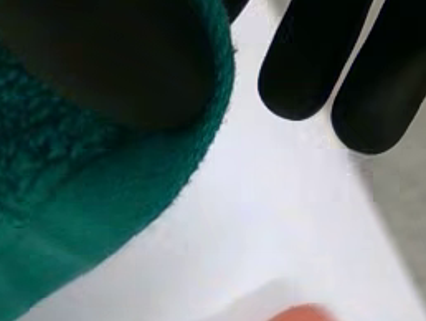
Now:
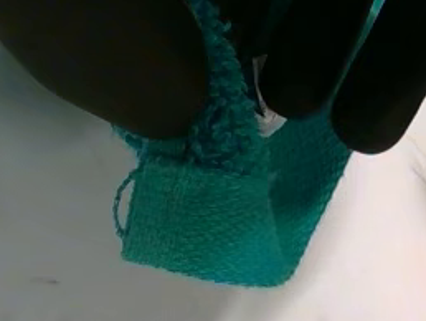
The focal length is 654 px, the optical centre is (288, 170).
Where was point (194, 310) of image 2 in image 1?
out of view
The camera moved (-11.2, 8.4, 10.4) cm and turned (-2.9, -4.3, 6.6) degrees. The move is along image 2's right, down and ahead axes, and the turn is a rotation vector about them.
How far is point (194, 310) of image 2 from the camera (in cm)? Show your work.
Match in image 1: out of view, so can't triangulate
Depth by eye: about 17.9 cm
